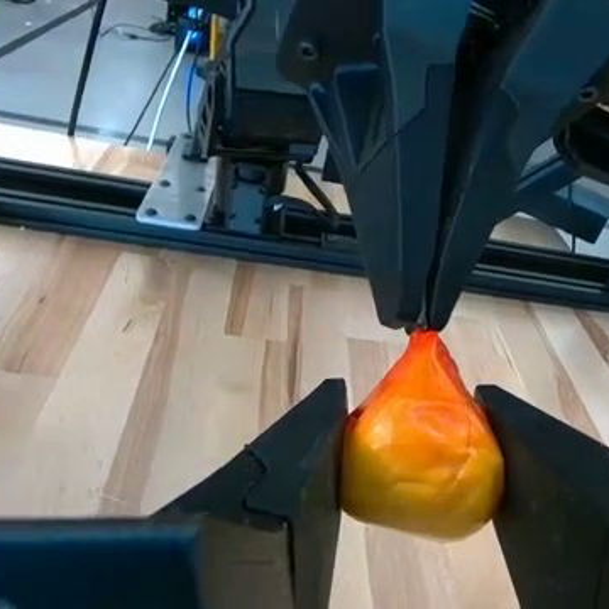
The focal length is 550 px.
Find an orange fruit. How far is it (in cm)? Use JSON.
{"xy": [420, 455], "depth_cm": 8.3}
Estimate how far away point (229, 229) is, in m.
0.441
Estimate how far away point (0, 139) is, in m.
0.511
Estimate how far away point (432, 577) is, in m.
0.269
